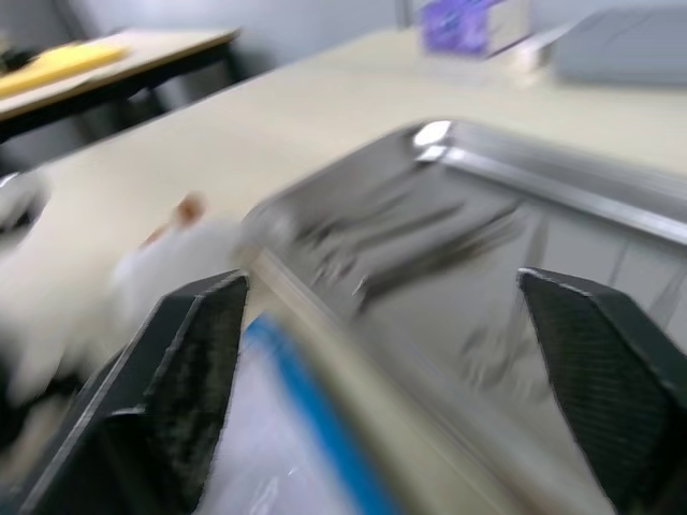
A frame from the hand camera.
Operator: Compare the spot at (231, 358) with the spot at (333, 428): which one is closer to the camera? Format: JSON
Robot: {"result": "spot at (231, 358)"}
